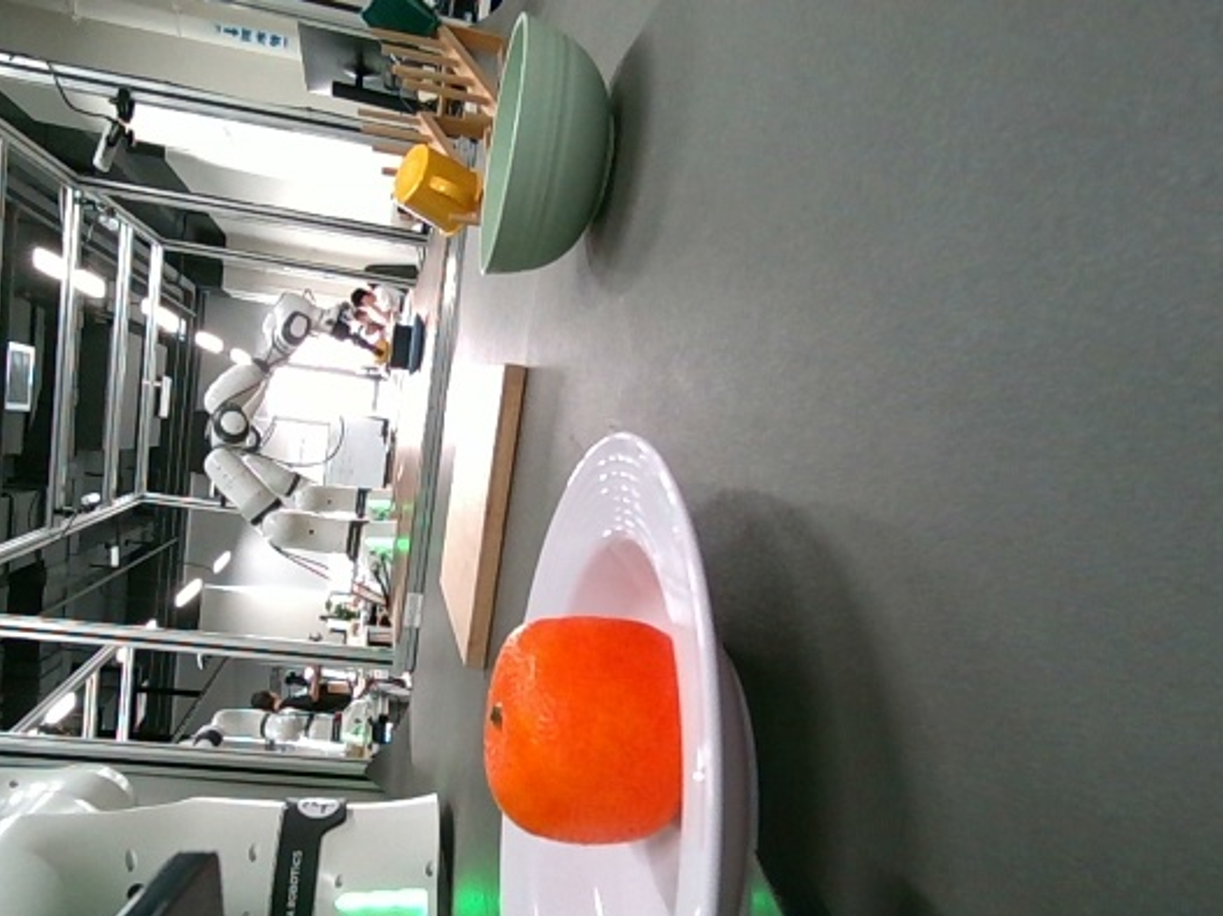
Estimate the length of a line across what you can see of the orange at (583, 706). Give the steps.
Real size ≈ 6.2 cm
Edges: (583, 617), (583, 842)
Apparent size = 842 - 617 = 225 px
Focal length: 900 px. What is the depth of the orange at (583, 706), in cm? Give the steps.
Distance from the camera = focal length * real size / apparent size = 900 * 6.2 / 225 = 24.8 cm
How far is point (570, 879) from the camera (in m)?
0.318
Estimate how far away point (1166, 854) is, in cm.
11.2
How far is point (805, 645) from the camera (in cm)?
20.9
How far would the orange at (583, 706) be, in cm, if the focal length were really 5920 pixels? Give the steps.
Distance from the camera = focal length * real size / apparent size = 5920 * 6.2 / 225 = 163.1 cm
